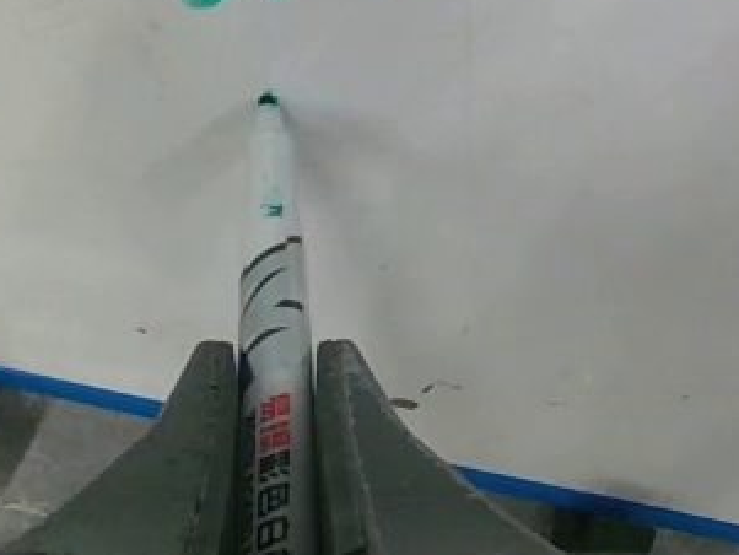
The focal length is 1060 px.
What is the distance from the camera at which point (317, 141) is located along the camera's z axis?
178mm

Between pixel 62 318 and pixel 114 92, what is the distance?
58 millimetres

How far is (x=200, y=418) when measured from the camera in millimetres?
108

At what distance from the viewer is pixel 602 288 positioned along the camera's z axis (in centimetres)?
19.3

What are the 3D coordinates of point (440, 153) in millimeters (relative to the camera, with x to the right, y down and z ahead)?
(12, -21, 178)

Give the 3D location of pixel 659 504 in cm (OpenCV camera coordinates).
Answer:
(6.1, 4.8, 23.0)

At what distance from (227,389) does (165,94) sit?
0.240ft

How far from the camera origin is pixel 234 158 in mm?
182

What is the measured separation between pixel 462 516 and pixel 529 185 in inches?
4.03

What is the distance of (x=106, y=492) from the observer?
3.49 inches

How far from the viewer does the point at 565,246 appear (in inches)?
7.40

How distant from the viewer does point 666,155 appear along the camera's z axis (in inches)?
6.80

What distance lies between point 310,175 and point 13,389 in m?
0.12

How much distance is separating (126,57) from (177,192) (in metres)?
0.03

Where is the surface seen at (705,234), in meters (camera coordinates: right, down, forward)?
(0.056, -0.007, 0.182)

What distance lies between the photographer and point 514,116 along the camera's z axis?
17.1 cm

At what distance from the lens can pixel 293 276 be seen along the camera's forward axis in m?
0.15
